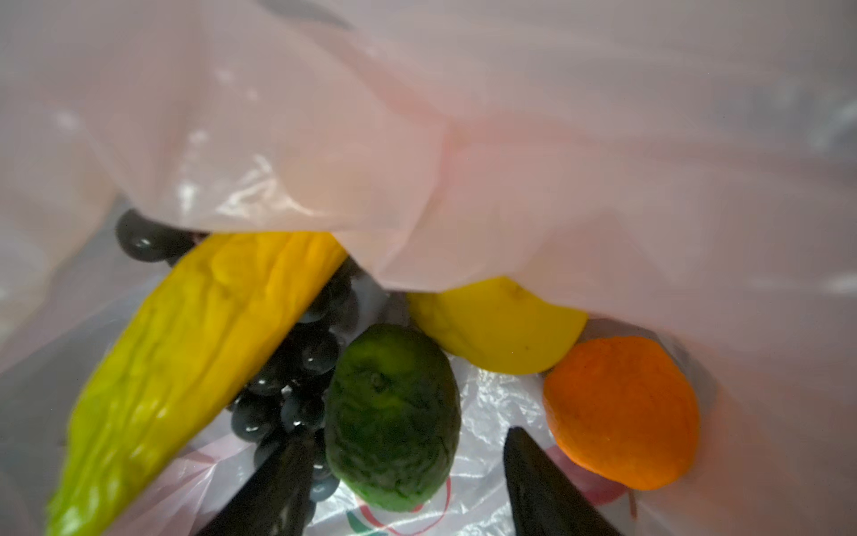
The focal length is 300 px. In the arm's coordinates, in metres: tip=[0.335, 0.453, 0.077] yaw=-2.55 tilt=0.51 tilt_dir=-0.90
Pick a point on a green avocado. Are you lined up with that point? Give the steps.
Green avocado: pixel (394, 418)
Going straight down, the gripper lands at: (407, 438)
Offset right in the image ≈ -0.004 m
Offset up in the image ≈ 0.006 m
Image right, in the arm's axes = (cos(yaw), sin(yaw)) = (cos(-2.55), sin(-2.55)) = (-0.830, -0.558)
Image up, in the arm's axes = (-sin(yaw), cos(yaw)) = (0.558, -0.830)
Move = offset right * image right + offset up * image up = -0.004 * (-0.830, -0.558) + 0.006 * (0.558, -0.830) = (0.007, -0.003) m
Target = tip + move = (0.335, 0.453) + (0.007, -0.003) = (0.342, 0.450) m
Length of the move = sqrt(0.007^2 + (-0.003)^2) = 0.008 m
Lined up (within 0.02 m)? 0.008 < 0.02, so yes
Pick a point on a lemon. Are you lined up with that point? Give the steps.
Lemon: pixel (501, 325)
Going straight down, the gripper lands at: (407, 438)
Offset right in the image ≈ 0.030 m
Offset up in the image ≈ 0.034 m
Image right, in the arm's axes = (cos(yaw), sin(yaw)) = (cos(-2.55), sin(-2.55)) = (-0.830, -0.558)
Image up, in the arm's axes = (-sin(yaw), cos(yaw)) = (0.558, -0.830)
Move = offset right * image right + offset up * image up = 0.030 * (-0.830, -0.558) + 0.034 * (0.558, -0.830) = (-0.006, -0.045) m
Target = tip + move = (0.335, 0.453) + (-0.006, -0.045) = (0.329, 0.408) m
Length of the move = sqrt((-0.006)^2 + (-0.045)^2) = 0.045 m
Lined up (within 0.02 m)? 0.045 >= 0.02, so no
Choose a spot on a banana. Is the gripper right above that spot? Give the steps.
Banana: pixel (199, 353)
Going straight down, the gripper lands at: (407, 438)
Offset right in the image ≈ -0.036 m
Offset up in the image ≈ 0.034 m
Image right, in the arm's axes = (cos(yaw), sin(yaw)) = (cos(-2.55), sin(-2.55)) = (-0.830, -0.558)
Image up, in the arm's axes = (-sin(yaw), cos(yaw)) = (0.558, -0.830)
Move = offset right * image right + offset up * image up = -0.036 * (-0.830, -0.558) + 0.034 * (0.558, -0.830) = (0.049, -0.008) m
Target = tip + move = (0.335, 0.453) + (0.049, -0.008) = (0.384, 0.445) m
Length of the move = sqrt(0.049^2 + (-0.008)^2) = 0.050 m
Lined up (within 0.02 m)? 0.050 >= 0.02, so no
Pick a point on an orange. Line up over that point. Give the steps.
Orange: pixel (621, 408)
Going straight down, the gripper lands at: (407, 438)
Offset right in the image ≈ 0.081 m
Offset up in the image ≈ 0.001 m
Image right, in the arm's axes = (cos(yaw), sin(yaw)) = (cos(-2.55), sin(-2.55)) = (-0.830, -0.558)
Image up, in the arm's axes = (-sin(yaw), cos(yaw)) = (0.558, -0.830)
Move = offset right * image right + offset up * image up = 0.081 * (-0.830, -0.558) + 0.001 * (0.558, -0.830) = (-0.067, -0.046) m
Target = tip + move = (0.335, 0.453) + (-0.067, -0.046) = (0.268, 0.407) m
Length of the move = sqrt((-0.067)^2 + (-0.046)^2) = 0.081 m
Lined up to begin with (within 0.02 m)? 0.081 >= 0.02, so no
